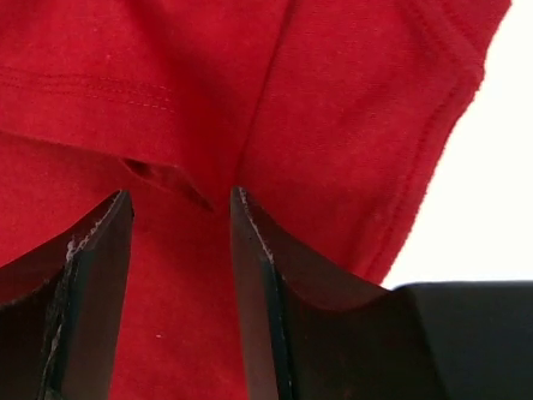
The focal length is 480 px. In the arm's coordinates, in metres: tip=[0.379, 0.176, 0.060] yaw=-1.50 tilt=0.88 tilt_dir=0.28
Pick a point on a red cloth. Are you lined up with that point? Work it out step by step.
Red cloth: pixel (177, 25)
Spot straight below the gripper: (193, 195)
Gap right in the image ≈ -0.007 m
Gap up in the image ≈ 0.061 m
Image right, in the arm's axes = (cos(yaw), sin(yaw)) = (cos(-1.50), sin(-1.50)) = (0.071, -0.997)
Image up, in the arm's axes = (-sin(yaw), cos(yaw)) = (0.997, 0.071)
Move = gap right × image right + gap up × image up = -0.007 × (0.071, -0.997) + 0.061 × (0.997, 0.071) = (0.060, 0.011) m
New position = tip + move = (0.379, 0.176) + (0.060, 0.011) = (0.439, 0.187) m
Length of the move = √(0.060² + 0.011²) = 0.061 m
Lined up (within 0.02 m)? 0.061 ≥ 0.02, so no
